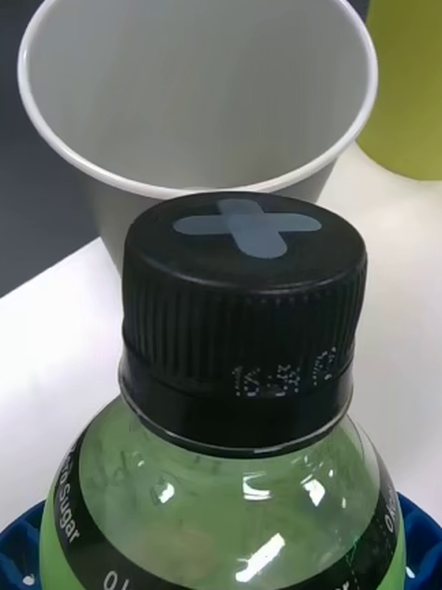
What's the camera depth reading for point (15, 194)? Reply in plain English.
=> From the viewpoint of this photo, point (15, 194) is 142.9 centimeters away.
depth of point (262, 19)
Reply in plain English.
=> Point (262, 19) sits 38.8 centimeters from the camera.
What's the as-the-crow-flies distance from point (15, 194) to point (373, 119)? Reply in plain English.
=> The distance of point (15, 194) from point (373, 119) is about 113.4 centimeters.
